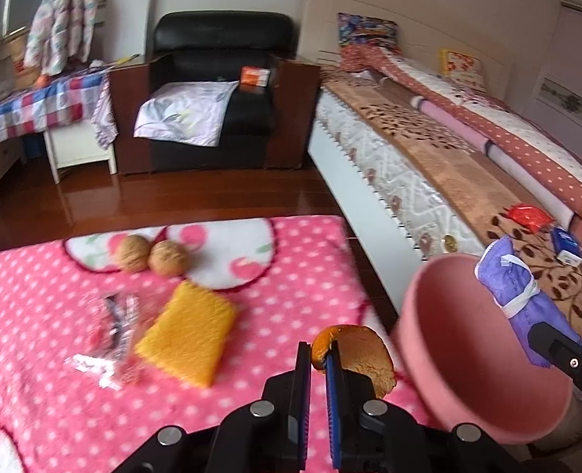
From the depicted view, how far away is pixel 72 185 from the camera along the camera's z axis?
1.239 metres

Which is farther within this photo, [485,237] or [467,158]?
[467,158]

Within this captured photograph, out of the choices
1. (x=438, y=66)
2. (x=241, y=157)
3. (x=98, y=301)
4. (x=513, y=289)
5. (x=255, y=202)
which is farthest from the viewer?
(x=438, y=66)

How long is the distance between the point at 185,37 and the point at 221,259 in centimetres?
164.5

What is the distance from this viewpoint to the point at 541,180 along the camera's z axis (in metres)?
0.514

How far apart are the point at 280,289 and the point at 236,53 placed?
1601mm

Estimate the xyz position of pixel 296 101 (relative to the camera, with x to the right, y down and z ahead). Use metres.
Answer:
(0.013, -0.600, 1.238)

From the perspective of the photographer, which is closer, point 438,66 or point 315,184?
point 315,184

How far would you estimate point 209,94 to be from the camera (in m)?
1.185

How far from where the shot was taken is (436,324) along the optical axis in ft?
1.201

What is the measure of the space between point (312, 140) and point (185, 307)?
1285 millimetres

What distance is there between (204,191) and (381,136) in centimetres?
77.9

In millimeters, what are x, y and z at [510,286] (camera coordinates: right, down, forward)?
(141, 28, 154)

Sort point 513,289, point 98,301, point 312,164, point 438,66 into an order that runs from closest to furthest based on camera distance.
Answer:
point 513,289 → point 98,301 → point 312,164 → point 438,66

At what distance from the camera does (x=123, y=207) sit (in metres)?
1.140

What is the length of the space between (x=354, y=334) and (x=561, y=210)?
2.249 feet

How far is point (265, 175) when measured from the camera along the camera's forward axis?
55.88 inches

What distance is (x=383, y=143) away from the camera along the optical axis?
80.3 centimetres

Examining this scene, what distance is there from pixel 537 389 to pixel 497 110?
0.805m

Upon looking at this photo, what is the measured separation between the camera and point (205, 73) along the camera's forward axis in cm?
140.6

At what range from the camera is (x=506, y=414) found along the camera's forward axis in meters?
0.242

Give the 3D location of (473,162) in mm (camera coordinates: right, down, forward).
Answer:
(449, -201, 639)
